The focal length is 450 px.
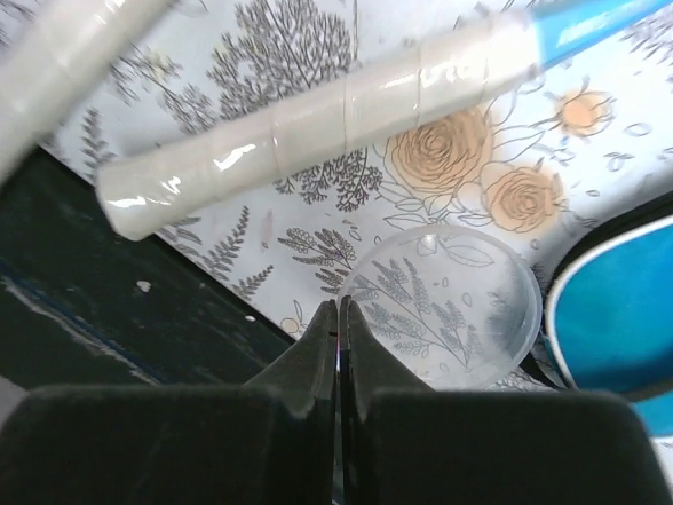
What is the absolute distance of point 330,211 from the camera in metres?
0.189

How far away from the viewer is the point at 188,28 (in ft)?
0.550

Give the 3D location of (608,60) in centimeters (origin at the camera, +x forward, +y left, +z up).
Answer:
(16.0, -9.8, 7.0)

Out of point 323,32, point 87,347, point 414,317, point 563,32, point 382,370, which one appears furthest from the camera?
point 87,347

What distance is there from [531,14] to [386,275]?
4.33 inches

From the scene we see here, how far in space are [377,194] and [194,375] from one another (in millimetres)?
131

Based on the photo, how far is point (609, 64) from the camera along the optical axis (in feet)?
0.526

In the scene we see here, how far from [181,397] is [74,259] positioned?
20.7 cm

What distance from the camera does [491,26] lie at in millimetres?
144

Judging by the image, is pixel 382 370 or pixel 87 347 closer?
pixel 382 370

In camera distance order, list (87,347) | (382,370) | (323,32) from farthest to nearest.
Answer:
(87,347)
(323,32)
(382,370)

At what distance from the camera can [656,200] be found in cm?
16.6

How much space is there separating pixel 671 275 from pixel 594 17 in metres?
0.097

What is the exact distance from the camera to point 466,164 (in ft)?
0.582

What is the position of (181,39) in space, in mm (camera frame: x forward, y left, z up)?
(169, 58, 80)

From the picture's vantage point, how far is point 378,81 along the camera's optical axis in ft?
0.486

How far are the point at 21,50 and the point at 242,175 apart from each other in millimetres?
88

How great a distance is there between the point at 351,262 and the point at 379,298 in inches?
0.81

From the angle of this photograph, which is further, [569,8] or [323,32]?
[323,32]

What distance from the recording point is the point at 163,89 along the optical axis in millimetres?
176

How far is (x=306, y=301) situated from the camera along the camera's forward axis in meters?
0.205

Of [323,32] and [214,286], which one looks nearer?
[323,32]

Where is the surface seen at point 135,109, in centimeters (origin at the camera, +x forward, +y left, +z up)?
(18.0, 8.0, 5.7)
